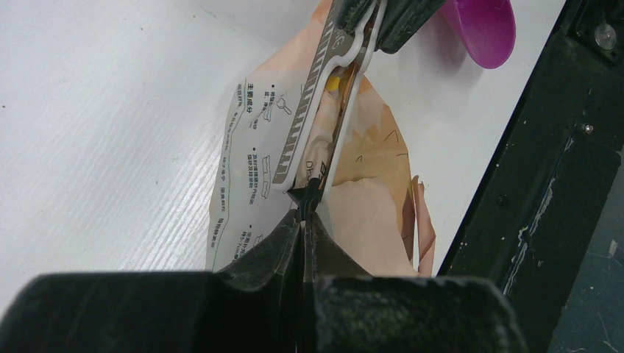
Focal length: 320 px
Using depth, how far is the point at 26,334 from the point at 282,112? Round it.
about 0.16 metres
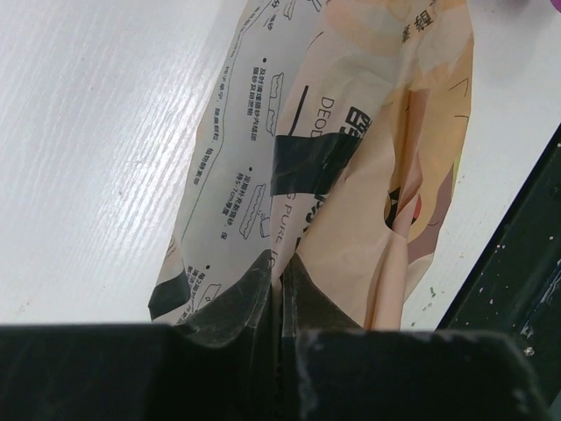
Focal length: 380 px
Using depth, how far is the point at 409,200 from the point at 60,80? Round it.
about 0.21 metres
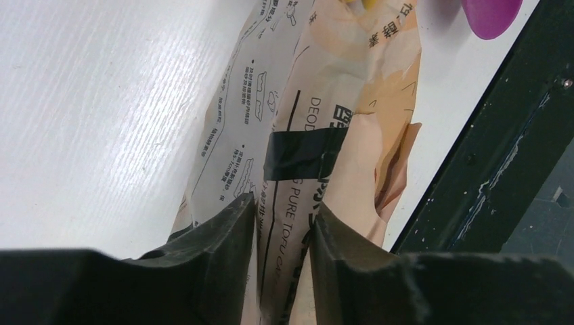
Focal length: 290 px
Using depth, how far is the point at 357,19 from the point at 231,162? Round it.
about 0.10 metres
